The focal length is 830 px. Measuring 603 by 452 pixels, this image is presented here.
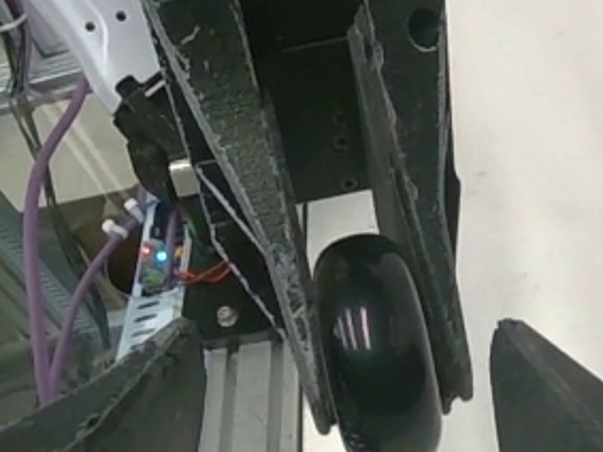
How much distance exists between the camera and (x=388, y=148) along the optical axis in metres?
0.181

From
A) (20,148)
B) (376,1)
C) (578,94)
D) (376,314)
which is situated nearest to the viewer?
(376,314)

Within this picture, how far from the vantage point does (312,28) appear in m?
0.203

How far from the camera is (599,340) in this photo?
45.1 cm

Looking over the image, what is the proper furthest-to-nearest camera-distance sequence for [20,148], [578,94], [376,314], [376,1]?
[20,148], [578,94], [376,1], [376,314]

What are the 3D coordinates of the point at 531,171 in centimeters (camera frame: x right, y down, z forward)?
(15.5, -3.7, 55.0)

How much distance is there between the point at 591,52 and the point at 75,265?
432 mm

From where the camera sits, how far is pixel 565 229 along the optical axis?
1.669 feet

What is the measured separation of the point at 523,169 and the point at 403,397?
0.425 m

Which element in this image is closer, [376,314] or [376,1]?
[376,314]

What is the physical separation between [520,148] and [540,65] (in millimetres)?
90

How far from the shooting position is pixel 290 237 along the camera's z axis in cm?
17.7

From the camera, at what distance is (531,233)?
20.30 inches

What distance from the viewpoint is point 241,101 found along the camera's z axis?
0.178 meters

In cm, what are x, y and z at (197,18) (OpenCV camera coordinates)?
(-2.2, -4.3, 17.5)

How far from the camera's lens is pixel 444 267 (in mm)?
176

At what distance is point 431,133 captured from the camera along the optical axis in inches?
7.07

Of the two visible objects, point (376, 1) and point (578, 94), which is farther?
point (578, 94)

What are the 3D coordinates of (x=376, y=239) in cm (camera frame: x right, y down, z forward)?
(1.5, 0.3, 16.9)

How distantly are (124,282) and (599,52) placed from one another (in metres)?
0.393

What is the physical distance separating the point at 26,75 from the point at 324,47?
68.3 cm

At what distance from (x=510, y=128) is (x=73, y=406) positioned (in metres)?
0.519

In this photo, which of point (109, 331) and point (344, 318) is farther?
point (109, 331)
